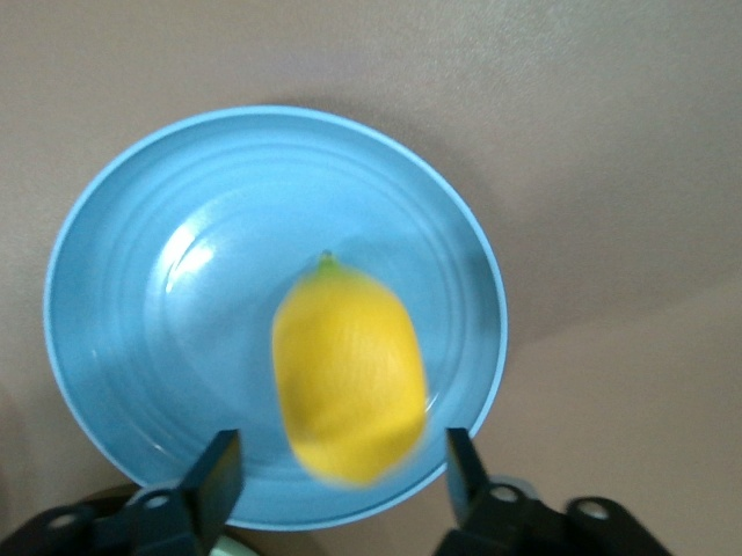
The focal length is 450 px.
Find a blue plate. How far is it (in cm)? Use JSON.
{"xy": [139, 290], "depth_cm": 21.2}
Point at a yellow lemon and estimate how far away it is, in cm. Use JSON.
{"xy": [348, 388], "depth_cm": 18.0}
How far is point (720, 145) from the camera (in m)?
0.210
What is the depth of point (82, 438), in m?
0.249
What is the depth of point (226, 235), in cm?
20.9
